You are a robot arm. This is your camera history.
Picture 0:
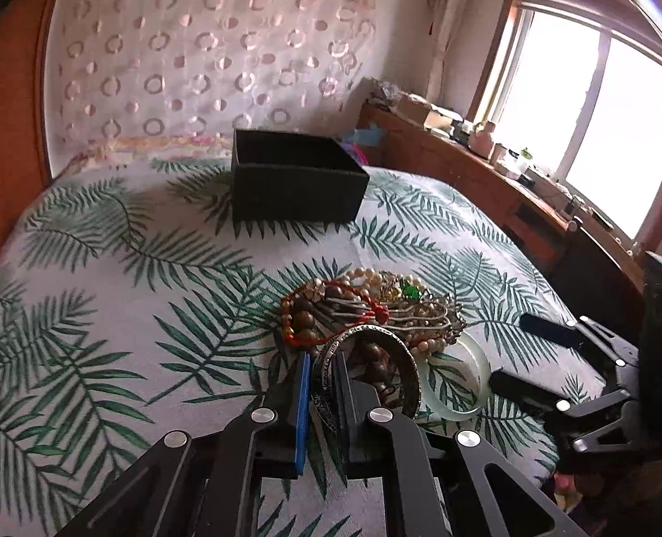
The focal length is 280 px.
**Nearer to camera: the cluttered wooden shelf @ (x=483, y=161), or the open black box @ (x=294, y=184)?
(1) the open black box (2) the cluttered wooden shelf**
1

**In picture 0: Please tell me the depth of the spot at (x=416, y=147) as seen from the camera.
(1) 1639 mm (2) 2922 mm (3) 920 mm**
1

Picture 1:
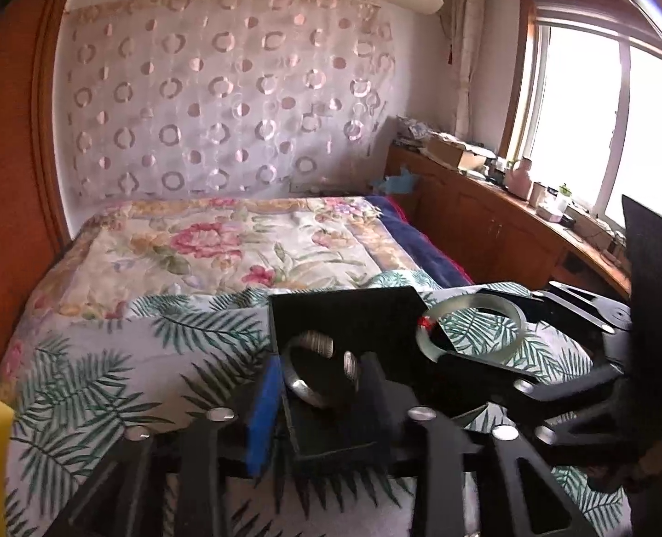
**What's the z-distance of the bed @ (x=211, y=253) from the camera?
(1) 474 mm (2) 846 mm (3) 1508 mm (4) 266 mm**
2

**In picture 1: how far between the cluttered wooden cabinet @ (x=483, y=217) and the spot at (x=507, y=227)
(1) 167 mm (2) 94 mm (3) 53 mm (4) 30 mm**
1

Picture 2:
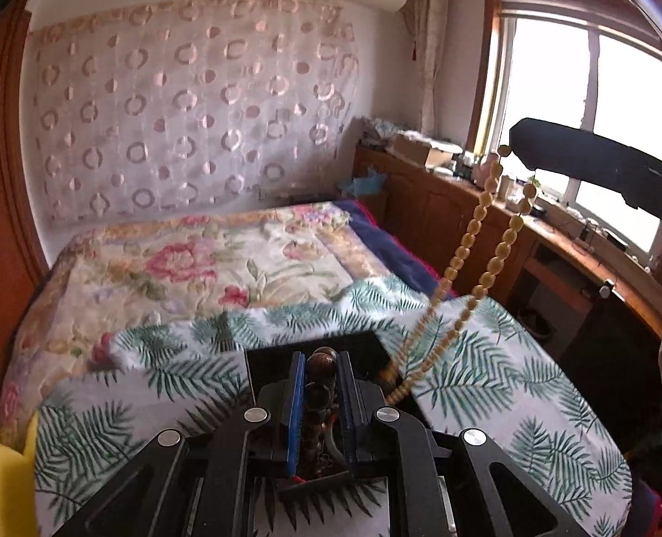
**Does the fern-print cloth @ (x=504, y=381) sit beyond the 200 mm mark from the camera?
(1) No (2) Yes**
2

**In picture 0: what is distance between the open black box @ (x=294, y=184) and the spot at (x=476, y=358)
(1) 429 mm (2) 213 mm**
2

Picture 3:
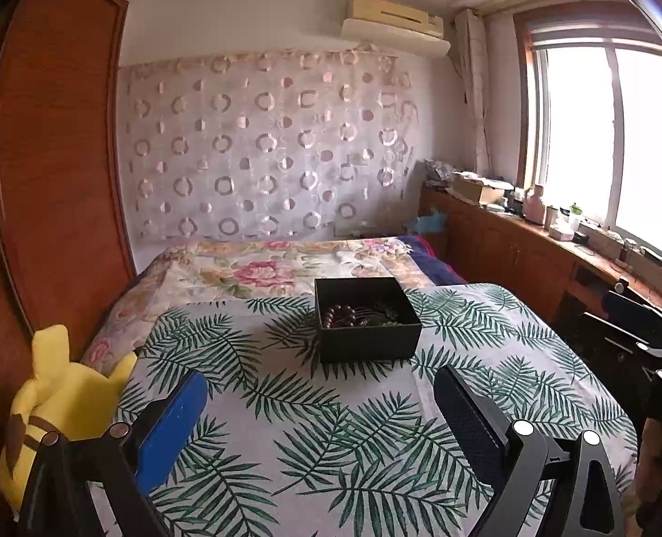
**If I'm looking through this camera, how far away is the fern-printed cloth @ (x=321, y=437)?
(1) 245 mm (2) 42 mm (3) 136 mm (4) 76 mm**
1

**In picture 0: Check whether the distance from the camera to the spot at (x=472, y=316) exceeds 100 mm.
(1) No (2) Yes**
2

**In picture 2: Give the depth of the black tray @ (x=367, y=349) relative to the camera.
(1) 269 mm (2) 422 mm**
1

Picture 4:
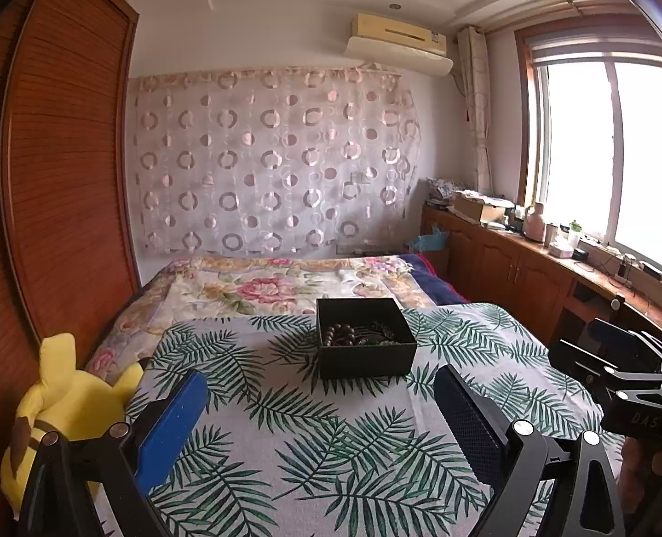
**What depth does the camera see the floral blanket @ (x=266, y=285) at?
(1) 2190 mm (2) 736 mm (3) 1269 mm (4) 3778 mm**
3

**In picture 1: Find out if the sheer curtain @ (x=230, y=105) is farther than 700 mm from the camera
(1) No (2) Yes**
2

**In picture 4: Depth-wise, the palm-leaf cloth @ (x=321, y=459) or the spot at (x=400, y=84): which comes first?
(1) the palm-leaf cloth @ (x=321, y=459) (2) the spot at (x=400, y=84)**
1

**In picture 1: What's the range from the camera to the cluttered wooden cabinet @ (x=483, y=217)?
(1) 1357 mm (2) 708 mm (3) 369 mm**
1

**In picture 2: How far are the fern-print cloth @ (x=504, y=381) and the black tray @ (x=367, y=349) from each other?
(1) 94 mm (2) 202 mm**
2

